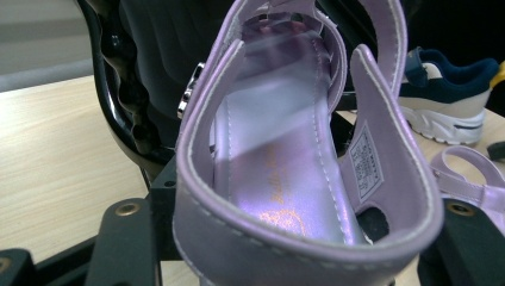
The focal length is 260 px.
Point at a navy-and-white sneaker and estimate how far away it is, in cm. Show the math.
Location: (444, 93)
Endpoints: (437, 141), (452, 65)
Apparent size = √((452 − 437)² + (141 − 65)²) = 77 px
Real size ≈ 10.3 cm
Distance from the camera = focal length × real size / apparent size = 260 × 10.3 / 77 = 34.8 cm
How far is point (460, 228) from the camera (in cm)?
6.0
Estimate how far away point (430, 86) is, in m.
0.33
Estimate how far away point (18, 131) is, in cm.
32.6
